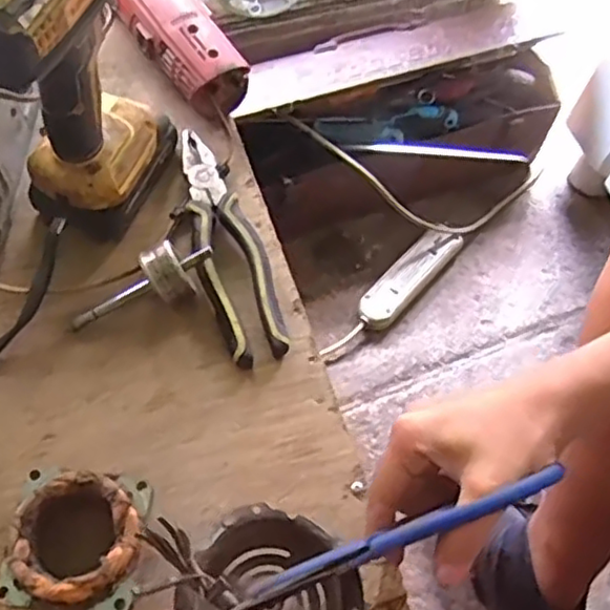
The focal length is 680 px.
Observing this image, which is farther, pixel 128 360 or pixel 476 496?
pixel 128 360

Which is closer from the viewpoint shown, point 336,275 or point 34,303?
point 34,303

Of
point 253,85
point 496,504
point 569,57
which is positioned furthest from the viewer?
point 569,57

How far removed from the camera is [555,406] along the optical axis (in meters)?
0.357

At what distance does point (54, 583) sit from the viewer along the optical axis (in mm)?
361

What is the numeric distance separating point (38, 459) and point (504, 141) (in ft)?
2.325

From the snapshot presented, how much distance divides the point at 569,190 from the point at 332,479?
2.264 ft

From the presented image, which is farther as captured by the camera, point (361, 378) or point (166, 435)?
point (361, 378)

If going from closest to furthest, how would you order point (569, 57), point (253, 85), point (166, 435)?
1. point (166, 435)
2. point (253, 85)
3. point (569, 57)

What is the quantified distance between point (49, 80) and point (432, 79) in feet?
1.906

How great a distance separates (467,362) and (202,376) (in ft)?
1.531

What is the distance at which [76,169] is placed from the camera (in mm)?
458

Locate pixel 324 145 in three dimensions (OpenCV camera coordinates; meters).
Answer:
(0.023, -0.184, 0.781)

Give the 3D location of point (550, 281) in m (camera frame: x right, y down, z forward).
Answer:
(0.319, -0.030, 0.903)

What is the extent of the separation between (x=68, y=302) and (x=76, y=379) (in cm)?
5.4

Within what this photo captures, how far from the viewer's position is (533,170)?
38.10 inches

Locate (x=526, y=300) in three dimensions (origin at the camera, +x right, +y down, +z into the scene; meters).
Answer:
(0.284, -0.006, 0.890)

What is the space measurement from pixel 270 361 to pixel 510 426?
175 mm

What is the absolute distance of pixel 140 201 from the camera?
52.0 centimetres

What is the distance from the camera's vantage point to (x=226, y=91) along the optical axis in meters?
0.552

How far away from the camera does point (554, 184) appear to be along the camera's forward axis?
3.173ft

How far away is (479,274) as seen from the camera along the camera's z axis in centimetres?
89.9

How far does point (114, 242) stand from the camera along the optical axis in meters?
0.501
